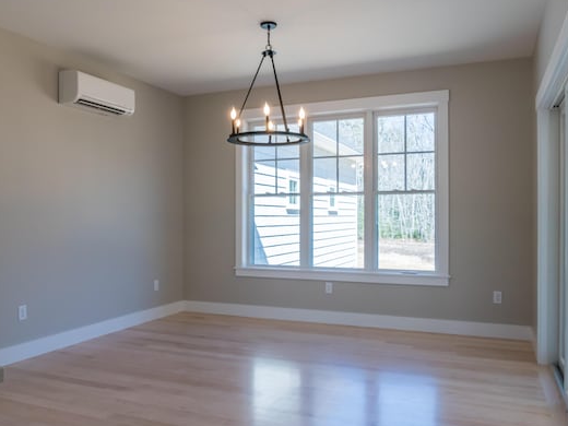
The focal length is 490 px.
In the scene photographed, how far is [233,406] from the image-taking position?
3041 mm

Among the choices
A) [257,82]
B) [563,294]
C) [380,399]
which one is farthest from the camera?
[257,82]

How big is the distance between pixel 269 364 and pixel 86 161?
2.61 meters

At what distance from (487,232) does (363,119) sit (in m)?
1.76

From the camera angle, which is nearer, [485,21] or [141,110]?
[485,21]

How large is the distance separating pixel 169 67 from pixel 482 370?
3.99m

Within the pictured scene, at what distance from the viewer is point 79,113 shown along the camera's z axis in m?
4.62

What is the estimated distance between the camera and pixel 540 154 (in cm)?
392

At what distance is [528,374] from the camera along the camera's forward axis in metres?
3.71

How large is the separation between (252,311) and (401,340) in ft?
6.09

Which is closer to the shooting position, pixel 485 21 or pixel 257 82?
pixel 485 21

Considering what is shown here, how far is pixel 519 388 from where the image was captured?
340cm

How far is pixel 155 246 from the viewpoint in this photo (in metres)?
5.72

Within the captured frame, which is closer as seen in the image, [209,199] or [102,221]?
[102,221]

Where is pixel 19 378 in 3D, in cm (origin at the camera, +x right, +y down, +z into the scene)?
(-195, 122, 356)

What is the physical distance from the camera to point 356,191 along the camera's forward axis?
545 cm

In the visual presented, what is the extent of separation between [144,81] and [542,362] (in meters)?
4.74

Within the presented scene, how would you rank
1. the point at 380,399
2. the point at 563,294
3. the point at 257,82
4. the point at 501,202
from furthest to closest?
the point at 257,82, the point at 501,202, the point at 563,294, the point at 380,399

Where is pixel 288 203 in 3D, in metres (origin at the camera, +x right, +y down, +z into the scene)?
(0.06, -0.11, 5.78)

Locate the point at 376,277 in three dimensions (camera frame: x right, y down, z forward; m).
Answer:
(0.99, 0.70, 5.26)

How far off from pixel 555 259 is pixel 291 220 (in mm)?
2796

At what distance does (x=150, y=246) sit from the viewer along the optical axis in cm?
563

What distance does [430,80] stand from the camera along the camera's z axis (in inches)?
199
